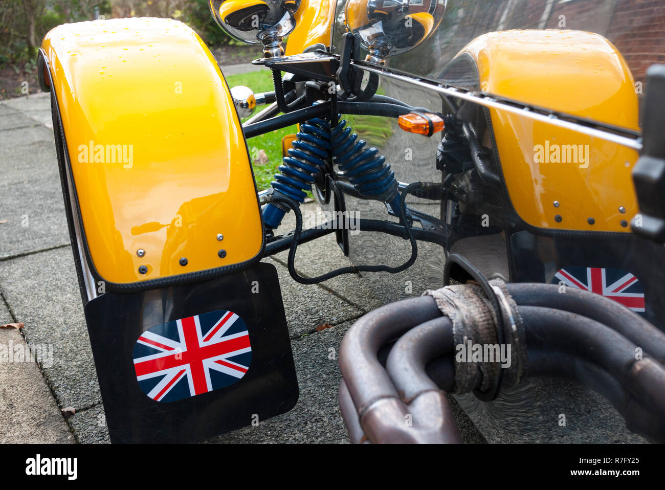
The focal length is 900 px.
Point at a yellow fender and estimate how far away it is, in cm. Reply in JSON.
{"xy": [153, 152], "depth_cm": 118.7}
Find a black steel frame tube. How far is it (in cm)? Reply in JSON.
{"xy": [286, 119], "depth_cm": 142.9}
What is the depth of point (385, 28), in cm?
124.5
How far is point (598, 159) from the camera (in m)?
0.90
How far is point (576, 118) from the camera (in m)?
0.91
